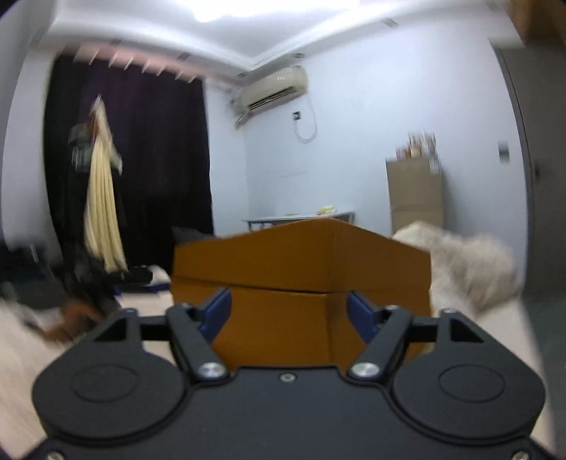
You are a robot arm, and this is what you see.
What's the z-distance of the point at <423, 64> from the camera?
a: 2.81 m
b: 1.72 m
Answer: b
depth check: the point at <351, 23> beyond the point at <478, 120>?
a: Yes
b: No
Answer: a
please estimate depth for the point at <221, 210>
a: 1.47 m
b: 2.80 m
Answer: b
